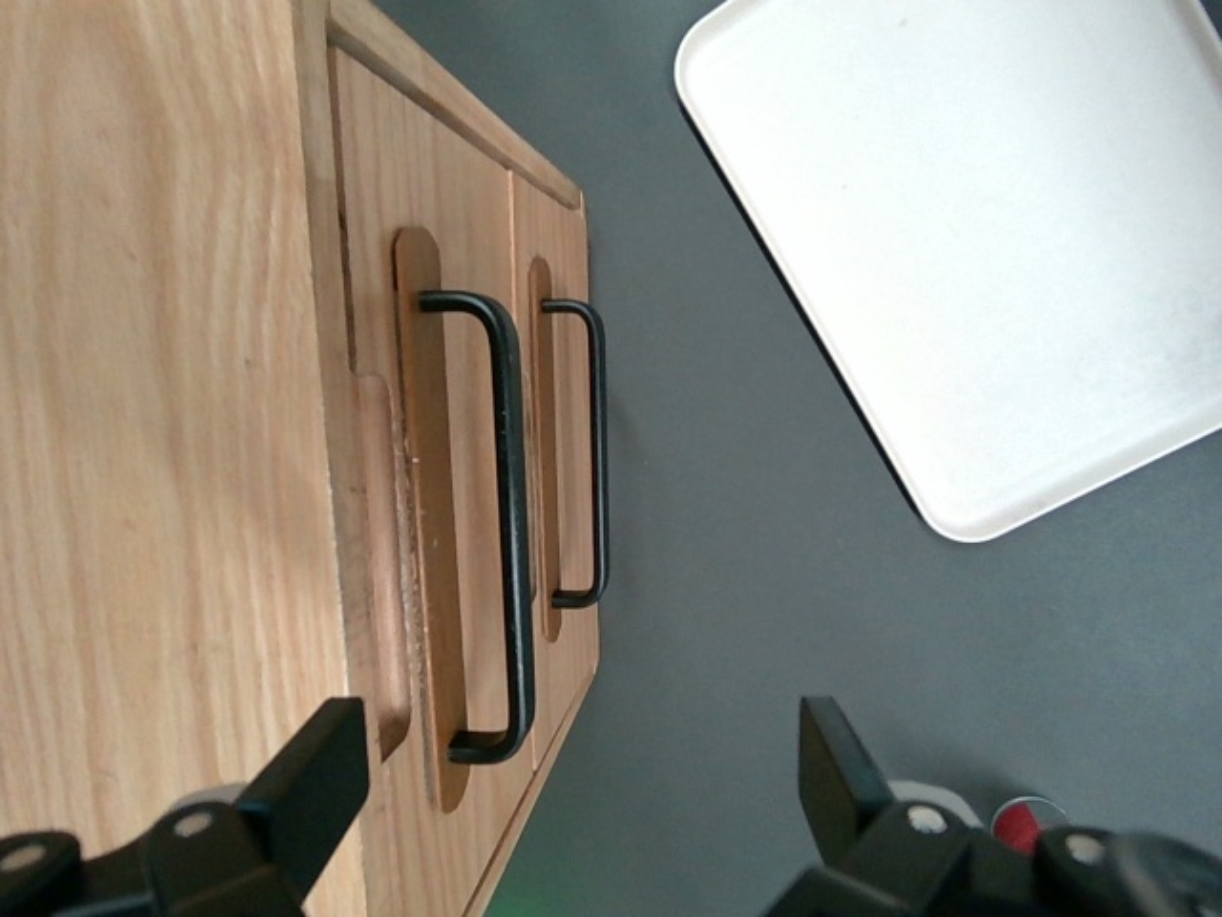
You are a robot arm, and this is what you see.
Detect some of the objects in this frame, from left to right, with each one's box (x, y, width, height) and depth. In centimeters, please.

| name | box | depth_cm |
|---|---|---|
| wooden cabinet | [0, 0, 605, 915] | 19.7 |
| white tray | [676, 0, 546, 541] | 45.8 |
| red cylindrical object | [991, 797, 76, 59] | 49.9 |

